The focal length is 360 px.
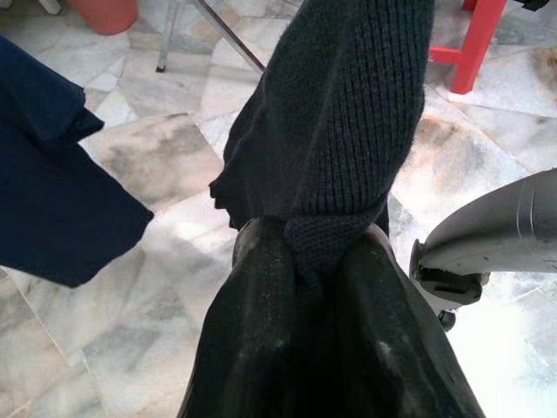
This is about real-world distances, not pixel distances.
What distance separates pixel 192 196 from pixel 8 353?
23.65 inches

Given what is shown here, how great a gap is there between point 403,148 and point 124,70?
132.2 cm

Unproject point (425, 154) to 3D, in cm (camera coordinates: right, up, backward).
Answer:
(39.2, 14.7, -94.9)

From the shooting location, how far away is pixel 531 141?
0.930 m

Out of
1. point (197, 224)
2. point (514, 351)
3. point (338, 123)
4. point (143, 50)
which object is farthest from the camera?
point (143, 50)

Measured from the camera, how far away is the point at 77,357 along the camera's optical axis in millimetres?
856

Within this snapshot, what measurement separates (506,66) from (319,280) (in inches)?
48.51

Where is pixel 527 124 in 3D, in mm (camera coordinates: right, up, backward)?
(674, 229, -948)

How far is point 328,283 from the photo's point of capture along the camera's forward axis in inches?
2.80

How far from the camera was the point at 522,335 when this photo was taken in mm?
755

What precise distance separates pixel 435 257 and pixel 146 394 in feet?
2.383

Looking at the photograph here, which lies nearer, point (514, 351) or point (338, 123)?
point (338, 123)

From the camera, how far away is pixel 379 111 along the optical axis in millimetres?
61

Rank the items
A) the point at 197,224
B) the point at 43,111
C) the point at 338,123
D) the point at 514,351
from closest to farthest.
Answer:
the point at 338,123 < the point at 43,111 < the point at 514,351 < the point at 197,224

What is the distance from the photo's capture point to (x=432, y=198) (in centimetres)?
89.8

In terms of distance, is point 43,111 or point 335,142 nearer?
point 335,142

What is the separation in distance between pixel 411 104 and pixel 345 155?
0.014 m

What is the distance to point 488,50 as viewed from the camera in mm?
1047

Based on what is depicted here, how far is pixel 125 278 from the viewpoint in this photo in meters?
0.913

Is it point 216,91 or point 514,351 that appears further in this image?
point 216,91

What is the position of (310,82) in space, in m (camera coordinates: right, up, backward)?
(0.007, 0.029, -0.079)

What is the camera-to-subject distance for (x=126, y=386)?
2.686 feet

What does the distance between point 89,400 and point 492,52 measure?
1437 mm
